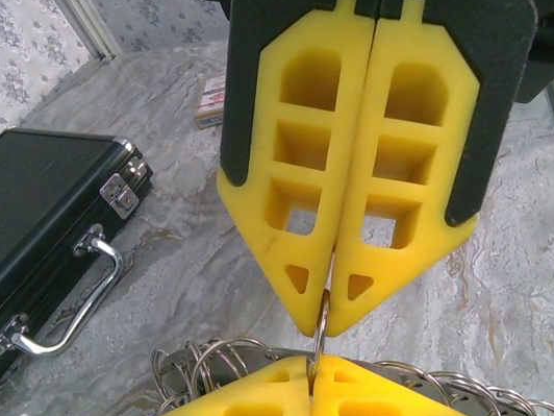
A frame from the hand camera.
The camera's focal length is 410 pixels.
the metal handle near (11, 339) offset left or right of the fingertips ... 22.9 cm to the left
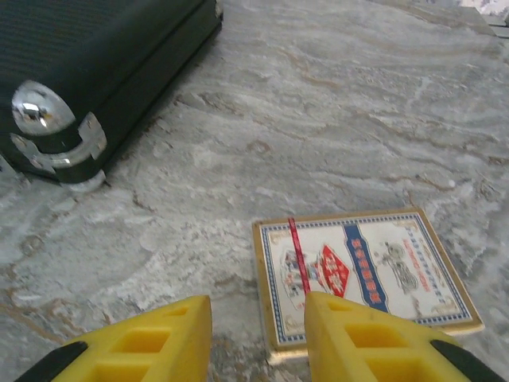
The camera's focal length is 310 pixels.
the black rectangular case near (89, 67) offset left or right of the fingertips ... 7.8 cm to the left
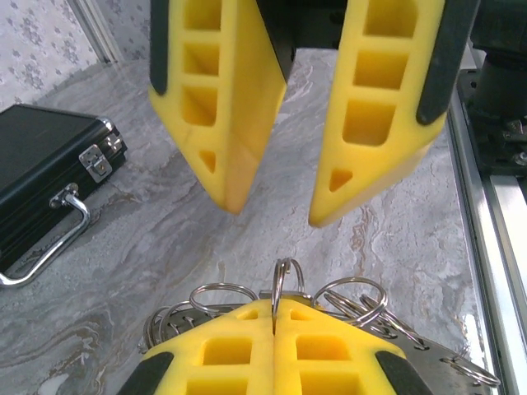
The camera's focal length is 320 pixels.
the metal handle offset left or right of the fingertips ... 22.0 cm to the left
